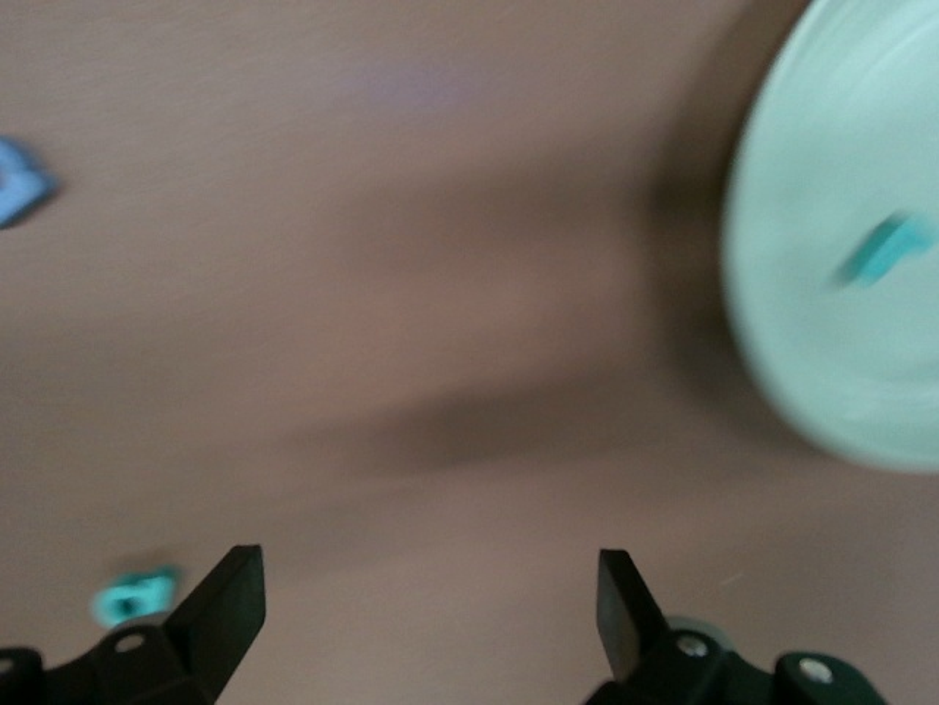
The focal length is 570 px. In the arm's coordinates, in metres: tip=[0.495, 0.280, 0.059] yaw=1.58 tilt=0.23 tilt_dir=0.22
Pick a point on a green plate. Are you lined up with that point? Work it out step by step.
Green plate: at (832, 199)
Spot straight below the gripper: (436, 449)
Gap right in the picture ≈ 0.138 m
Gap up in the picture ≈ 0.096 m
Picture right, in the arm's axes = (cos(yaw), sin(yaw)) = (cos(1.58), sin(1.58)) = (-0.009, 1.000)
Picture up, in the arm's axes = (-sin(yaw), cos(yaw)) = (-1.000, -0.009)
Move = gap right × picture right + gap up × picture up = 0.138 × (-0.009, 1.000) + 0.096 × (-1.000, -0.009) = (-0.097, 0.137) m
Target = tip + move = (0.495, 0.280) + (-0.097, 0.137) = (0.398, 0.417) m
Length of the move = √((-0.097)² + 0.137²) = 0.168 m
Lined up (within 0.02 m)? 0.168 ≥ 0.02, so no
